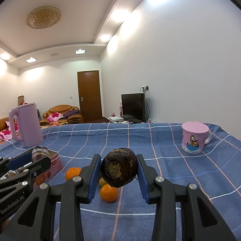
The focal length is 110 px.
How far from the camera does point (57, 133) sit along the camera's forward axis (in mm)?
523

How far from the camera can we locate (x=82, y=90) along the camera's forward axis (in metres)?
4.23

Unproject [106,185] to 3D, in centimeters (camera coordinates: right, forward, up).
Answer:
(-2.6, 18.5, -12.1)

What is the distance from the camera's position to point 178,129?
1.374 feet

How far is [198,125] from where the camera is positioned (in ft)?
1.08

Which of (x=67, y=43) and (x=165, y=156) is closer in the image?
(x=165, y=156)

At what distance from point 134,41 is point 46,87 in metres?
3.64

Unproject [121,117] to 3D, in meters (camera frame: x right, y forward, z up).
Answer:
(0.014, 2.404, 0.060)

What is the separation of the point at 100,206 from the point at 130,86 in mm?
2287

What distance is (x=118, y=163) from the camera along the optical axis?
0.327ft

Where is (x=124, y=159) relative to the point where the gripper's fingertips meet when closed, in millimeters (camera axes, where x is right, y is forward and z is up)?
(7, -27, 9)

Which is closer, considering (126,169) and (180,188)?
(180,188)

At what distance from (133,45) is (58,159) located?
2254 millimetres

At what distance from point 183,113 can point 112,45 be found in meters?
2.87

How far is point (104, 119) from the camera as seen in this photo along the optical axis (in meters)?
4.36

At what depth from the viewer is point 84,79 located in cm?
418.8

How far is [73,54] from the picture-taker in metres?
3.61

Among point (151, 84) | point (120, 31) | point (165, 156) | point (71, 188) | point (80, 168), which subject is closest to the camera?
point (71, 188)

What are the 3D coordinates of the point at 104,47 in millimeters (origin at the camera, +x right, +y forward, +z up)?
(-536, 3511, 2643)

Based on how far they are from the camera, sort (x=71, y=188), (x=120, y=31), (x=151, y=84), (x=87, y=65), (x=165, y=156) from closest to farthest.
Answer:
(x=71, y=188), (x=165, y=156), (x=151, y=84), (x=120, y=31), (x=87, y=65)

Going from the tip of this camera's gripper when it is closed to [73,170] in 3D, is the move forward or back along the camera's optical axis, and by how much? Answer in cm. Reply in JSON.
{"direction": "forward", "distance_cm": 9.5}

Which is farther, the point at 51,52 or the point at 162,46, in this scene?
the point at 51,52

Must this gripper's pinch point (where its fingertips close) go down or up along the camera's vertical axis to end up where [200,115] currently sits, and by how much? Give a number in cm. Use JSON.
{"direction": "up", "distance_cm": 10.7}

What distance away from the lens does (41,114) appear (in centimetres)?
365.7

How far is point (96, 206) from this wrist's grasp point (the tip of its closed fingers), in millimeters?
123

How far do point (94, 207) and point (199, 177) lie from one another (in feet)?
0.79

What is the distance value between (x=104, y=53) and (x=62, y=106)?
243.5 cm
